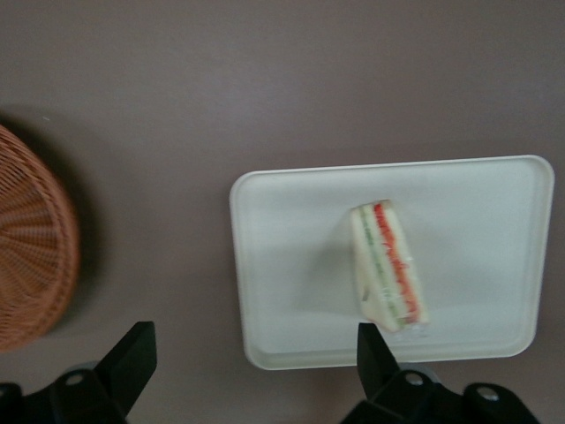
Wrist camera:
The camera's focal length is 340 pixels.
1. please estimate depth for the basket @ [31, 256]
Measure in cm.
Approximately 41.4 cm.
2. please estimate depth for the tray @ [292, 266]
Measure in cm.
Approximately 43.0 cm.
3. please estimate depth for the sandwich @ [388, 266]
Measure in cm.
Approximately 36.7 cm.
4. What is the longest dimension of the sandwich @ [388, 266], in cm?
Somewhere around 14.6 cm.
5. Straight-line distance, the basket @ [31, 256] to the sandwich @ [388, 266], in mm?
About 423 mm apart.
